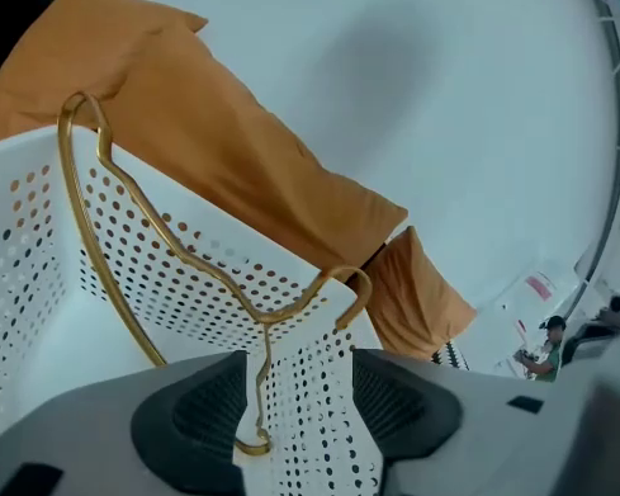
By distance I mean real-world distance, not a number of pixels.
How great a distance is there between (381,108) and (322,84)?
140 millimetres

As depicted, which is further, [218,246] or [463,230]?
[463,230]

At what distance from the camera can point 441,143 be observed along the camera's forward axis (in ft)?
1.37

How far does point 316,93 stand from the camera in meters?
0.34

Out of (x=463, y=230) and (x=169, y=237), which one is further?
(x=463, y=230)

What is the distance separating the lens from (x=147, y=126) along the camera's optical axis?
0.540 ft

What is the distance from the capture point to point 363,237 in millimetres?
294

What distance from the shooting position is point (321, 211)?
0.26 m

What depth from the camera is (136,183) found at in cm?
12.0

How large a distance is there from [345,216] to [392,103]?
1.062 feet

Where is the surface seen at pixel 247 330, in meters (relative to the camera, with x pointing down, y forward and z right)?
(0.116, 0.246, -0.087)

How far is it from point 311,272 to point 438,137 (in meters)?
0.50

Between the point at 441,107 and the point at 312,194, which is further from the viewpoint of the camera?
the point at 441,107

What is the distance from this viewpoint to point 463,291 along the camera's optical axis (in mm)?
763

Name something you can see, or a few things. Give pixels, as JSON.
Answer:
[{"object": "hanger", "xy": [159, 225]}]

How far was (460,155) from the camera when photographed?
43.5cm

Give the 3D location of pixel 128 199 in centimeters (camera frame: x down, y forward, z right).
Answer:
(-4.3, 12.4, -15.4)

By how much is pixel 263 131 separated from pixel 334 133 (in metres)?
0.24
